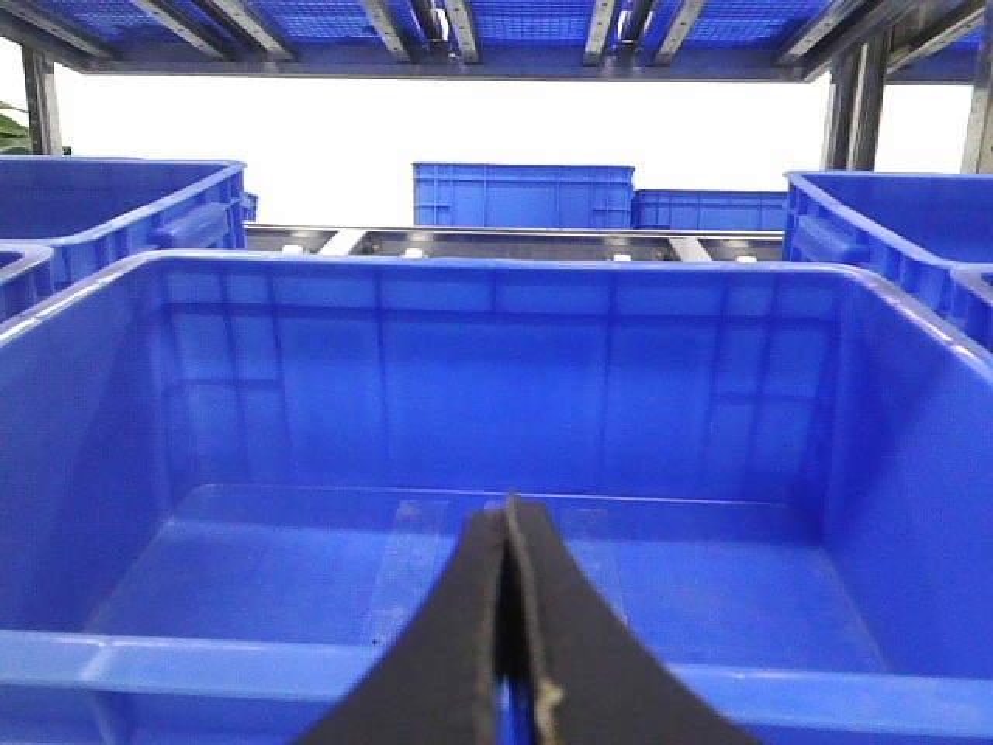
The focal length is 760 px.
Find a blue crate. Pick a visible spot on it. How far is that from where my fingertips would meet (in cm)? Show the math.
Where the fingertips would meet: at (511, 564), depth ~ 11.7 cm
Blue crate: at (470, 194), depth ~ 151.2 cm
Ahead = object depth - fingertip depth = 151.2 - 11.7 = 139.5 cm
Right of the fingertips ~ -4.4 cm
Down from the fingertips ~ -34.9 cm
Distance = sqrt(ahead**2 + right**2 + down**2) = sqrt(139.5**2 + (-4.4)**2 + (-34.9)**2) = 143.9 cm
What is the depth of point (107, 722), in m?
0.176
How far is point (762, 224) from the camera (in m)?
1.826
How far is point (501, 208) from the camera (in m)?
1.515
